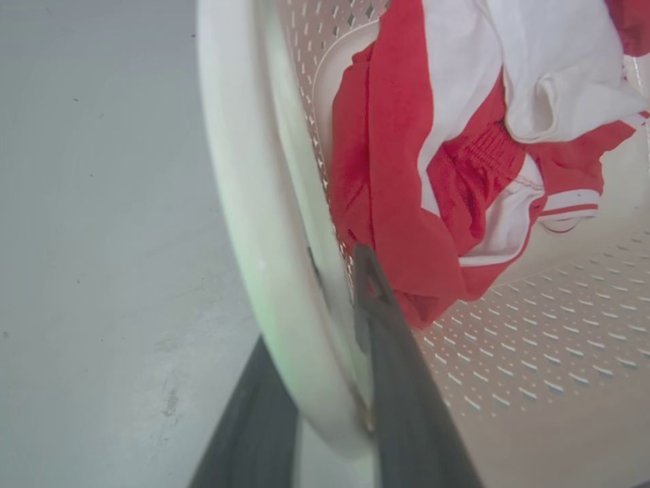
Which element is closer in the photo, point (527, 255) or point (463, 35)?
point (463, 35)

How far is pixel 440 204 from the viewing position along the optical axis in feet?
0.629

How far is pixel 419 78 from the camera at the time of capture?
0.519 feet

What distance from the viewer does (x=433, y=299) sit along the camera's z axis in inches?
8.01

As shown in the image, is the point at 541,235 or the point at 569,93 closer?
the point at 569,93

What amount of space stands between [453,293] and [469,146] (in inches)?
3.39

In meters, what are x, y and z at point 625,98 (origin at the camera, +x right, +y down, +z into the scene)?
(0.174, -0.084, 0.173)

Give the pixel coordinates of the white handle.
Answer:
(246,202)

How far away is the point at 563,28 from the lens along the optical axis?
0.148 metres

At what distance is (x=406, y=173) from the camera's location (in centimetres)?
16.9

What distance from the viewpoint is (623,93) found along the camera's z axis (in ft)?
0.566

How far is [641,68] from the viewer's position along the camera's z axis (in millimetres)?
233

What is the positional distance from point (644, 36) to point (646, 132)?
0.427 ft

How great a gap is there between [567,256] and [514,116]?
0.484ft

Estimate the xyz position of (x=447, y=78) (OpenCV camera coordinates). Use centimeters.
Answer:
(6.0, -8.1, 15.6)

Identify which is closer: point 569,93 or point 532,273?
point 569,93

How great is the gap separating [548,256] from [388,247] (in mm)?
158

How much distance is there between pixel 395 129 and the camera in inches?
6.46
